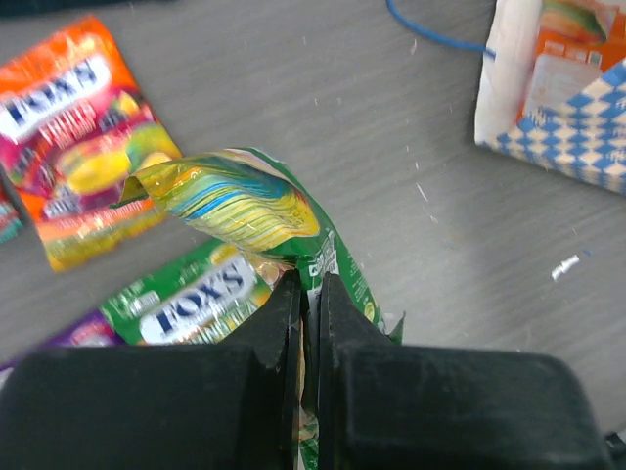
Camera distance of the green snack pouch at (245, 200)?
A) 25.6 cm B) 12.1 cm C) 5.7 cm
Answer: B)
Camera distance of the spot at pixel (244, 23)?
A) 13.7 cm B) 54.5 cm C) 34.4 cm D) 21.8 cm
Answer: C)
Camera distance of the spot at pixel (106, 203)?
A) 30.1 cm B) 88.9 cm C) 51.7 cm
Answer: A)
